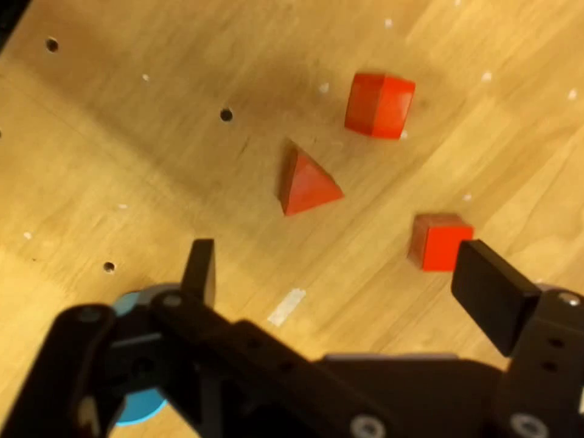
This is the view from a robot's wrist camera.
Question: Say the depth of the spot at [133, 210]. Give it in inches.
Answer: About 13.6 inches.

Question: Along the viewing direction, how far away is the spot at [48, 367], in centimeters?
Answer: Roughly 8.5 centimeters from the viewpoint.

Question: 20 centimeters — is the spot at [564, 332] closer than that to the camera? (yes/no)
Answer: yes

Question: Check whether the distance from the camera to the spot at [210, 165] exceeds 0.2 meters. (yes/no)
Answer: yes

